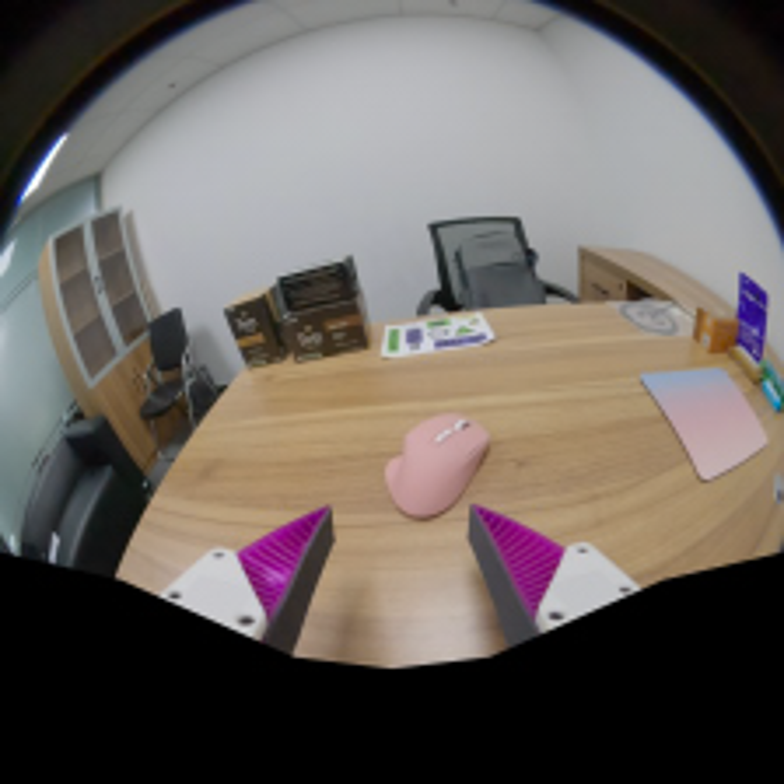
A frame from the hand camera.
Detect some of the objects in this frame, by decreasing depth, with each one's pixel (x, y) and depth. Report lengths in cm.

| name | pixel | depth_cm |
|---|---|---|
| black office chair | [169, 341] | 165.0 |
| black office chair | [481, 260] | 107.7 |
| white printed booklet | [453, 330] | 55.5 |
| dark brown box | [253, 316] | 54.0 |
| dark brown box | [337, 327] | 53.3 |
| pink computer mouse | [442, 453] | 27.2 |

